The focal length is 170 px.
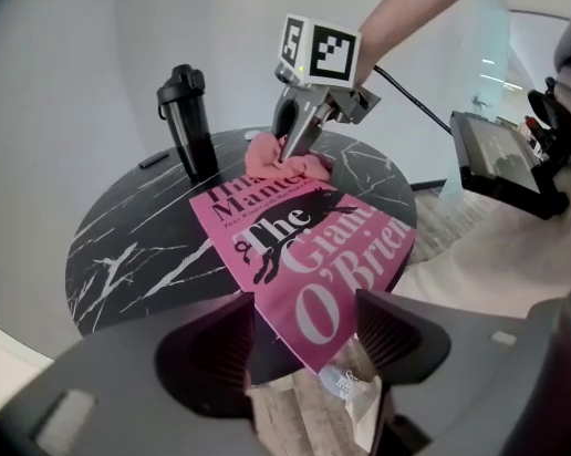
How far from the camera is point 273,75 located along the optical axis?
0.610 m

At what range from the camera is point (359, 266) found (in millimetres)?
132

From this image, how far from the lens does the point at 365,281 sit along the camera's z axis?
121mm

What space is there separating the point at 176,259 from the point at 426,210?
5.066ft

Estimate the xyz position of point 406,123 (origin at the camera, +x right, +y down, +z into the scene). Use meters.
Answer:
(0.801, -0.693, 0.813)

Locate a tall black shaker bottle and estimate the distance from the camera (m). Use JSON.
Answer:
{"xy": [188, 123], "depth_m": 0.252}

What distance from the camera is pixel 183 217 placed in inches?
9.78

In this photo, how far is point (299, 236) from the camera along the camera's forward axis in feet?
0.532

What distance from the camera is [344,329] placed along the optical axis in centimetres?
10.0

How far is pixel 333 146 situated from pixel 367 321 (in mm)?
437

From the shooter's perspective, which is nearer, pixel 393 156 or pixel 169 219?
pixel 169 219

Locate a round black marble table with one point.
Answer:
(127,249)

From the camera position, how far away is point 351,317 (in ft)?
0.346

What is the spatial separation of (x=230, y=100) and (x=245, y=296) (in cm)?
91.5

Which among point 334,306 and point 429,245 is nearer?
point 334,306

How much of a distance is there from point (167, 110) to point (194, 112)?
4.9 cm

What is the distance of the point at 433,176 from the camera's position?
45.86 inches

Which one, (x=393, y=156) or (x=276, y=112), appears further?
(x=393, y=156)

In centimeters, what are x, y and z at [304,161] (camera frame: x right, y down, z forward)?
(2.7, -9.7, 22.7)
